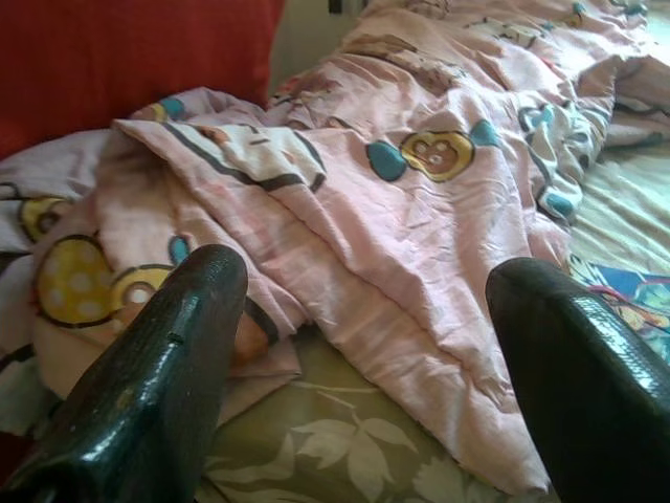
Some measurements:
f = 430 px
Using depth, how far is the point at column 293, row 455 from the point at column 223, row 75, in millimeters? Straight-line distance, the point at column 293, row 455 to the point at column 223, row 75: 568 millimeters.
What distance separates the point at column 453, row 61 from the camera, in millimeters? The distance from the camera to the point at column 453, row 61 is 821 millimeters.
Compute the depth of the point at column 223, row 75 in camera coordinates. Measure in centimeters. The distance from the camera to the point at column 223, row 75 is 66.3 centimeters.
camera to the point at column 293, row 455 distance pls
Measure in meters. Relative to the camera, the point at column 293, row 455 sits at a depth of 0.327 meters.
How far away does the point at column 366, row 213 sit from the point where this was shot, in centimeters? The depth of the point at column 366, row 213 is 39.0 centimeters.
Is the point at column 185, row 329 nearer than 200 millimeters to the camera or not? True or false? true
